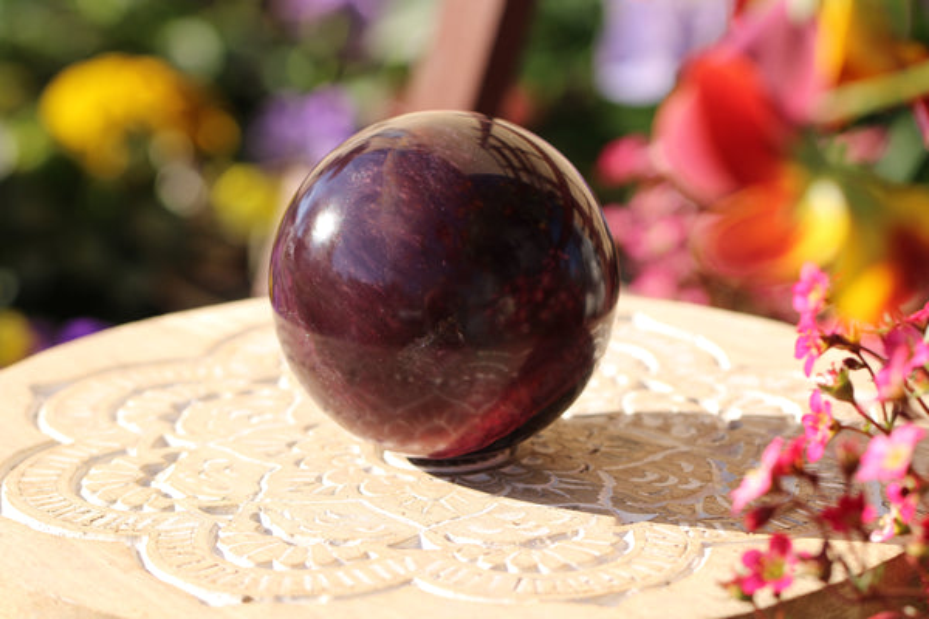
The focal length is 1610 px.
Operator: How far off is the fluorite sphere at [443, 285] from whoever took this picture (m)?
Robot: Roughly 0.265 m.
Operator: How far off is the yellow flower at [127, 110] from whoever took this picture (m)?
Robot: Roughly 0.561 m.
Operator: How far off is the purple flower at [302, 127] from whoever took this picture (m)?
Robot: Roughly 0.598 m.
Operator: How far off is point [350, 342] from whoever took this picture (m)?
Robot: Roughly 0.270 m.
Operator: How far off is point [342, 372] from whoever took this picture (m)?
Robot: Roughly 0.272 m.
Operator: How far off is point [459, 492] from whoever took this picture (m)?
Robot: Roughly 0.278 m.
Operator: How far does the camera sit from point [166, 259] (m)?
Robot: I'd say 0.563 m.
